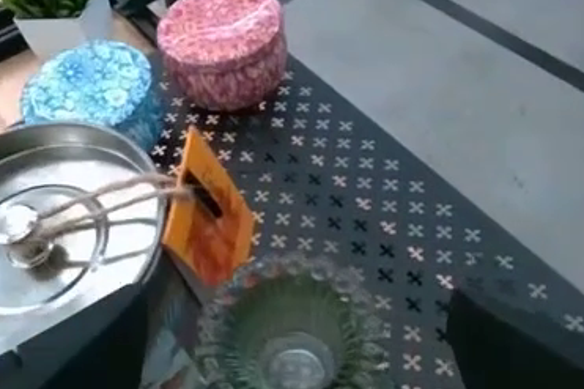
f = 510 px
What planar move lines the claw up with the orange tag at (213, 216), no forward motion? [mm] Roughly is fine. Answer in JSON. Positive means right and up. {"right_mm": -23, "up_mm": 8}
